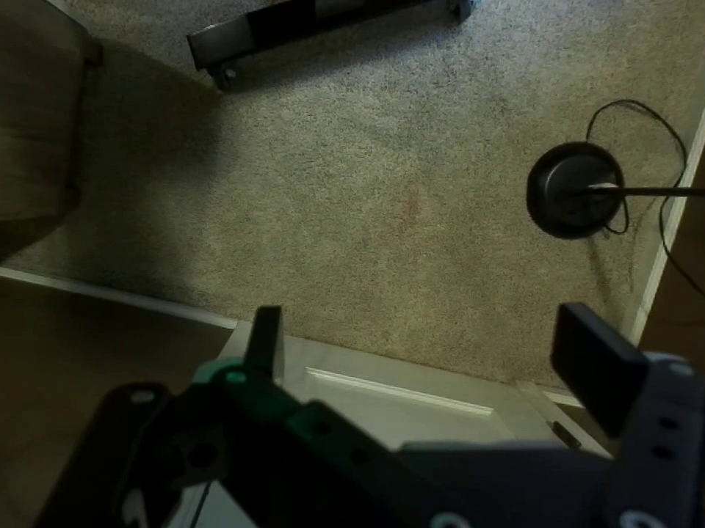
the point at [54, 287] observed depth ... 1170 millimeters.
door (x, y) ... [404, 411]
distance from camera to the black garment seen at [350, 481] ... Not found.
